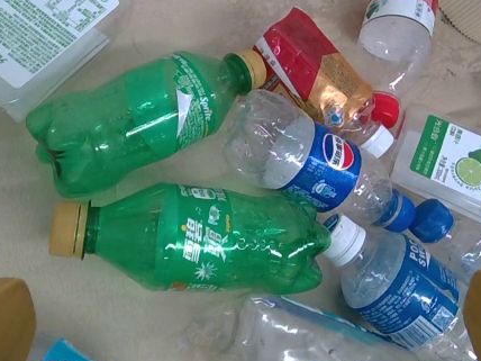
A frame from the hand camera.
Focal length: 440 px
Input: If the green bottle at <173, 236> were turned to face the blue cap at <433, 224>, would it be facing to the left or right in the photo?
Output: Right.
Input: From the camera's view, which way should the green bottle at <173, 236> be slid if it is meant to get closer to the blue cap at <433, 224> sideways: right or left?
Output: Right.
